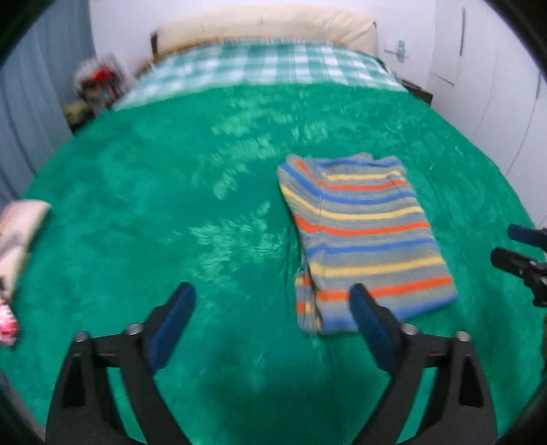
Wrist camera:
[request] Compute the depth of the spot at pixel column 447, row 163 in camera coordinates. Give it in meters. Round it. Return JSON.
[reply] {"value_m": 0.37}
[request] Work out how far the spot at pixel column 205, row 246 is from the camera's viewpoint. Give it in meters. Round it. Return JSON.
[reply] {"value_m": 0.26}
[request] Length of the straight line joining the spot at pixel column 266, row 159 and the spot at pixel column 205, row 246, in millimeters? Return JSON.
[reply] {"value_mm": 203}
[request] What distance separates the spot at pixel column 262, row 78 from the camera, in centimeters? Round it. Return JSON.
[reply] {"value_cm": 84}
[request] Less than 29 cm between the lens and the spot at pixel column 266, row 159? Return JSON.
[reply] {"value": false}
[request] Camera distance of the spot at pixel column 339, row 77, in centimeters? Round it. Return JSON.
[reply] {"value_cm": 82}
